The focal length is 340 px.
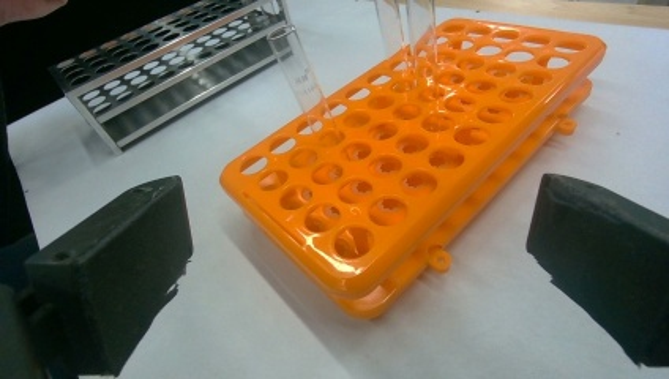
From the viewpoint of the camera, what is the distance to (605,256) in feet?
0.22

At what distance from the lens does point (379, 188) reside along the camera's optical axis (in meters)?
0.17

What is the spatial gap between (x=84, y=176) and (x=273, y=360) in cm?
28.8

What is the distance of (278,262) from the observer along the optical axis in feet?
0.71

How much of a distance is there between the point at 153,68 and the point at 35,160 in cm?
17.0

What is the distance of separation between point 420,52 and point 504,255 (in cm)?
12.4

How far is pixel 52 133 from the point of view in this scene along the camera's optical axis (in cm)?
41.7

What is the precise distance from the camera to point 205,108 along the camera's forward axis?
0.38 m

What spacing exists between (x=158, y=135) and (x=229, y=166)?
0.20 m

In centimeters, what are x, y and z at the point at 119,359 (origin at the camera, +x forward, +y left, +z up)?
(6.4, 4.1, -3.2)

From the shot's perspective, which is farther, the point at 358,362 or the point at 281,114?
the point at 281,114

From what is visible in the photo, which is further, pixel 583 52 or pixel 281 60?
pixel 583 52

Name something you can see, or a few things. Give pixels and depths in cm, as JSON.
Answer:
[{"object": "orange rack", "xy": [411, 158], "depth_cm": 18.4}]

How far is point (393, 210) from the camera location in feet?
0.56

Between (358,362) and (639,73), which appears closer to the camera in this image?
(358,362)

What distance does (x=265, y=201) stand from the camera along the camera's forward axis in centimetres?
18.3

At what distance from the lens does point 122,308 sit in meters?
0.07

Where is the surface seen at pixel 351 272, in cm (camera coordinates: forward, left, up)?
(14.3, -0.7, -3.5)
